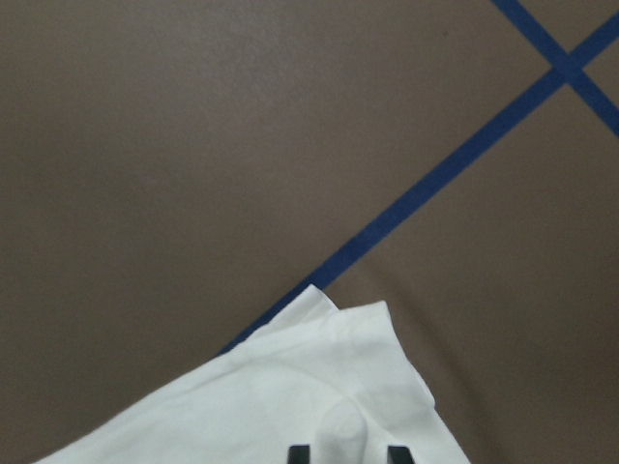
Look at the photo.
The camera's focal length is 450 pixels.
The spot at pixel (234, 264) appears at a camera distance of 21.5cm.
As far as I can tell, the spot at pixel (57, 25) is 23.0cm from the camera.
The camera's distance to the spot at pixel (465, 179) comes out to 21.6cm.
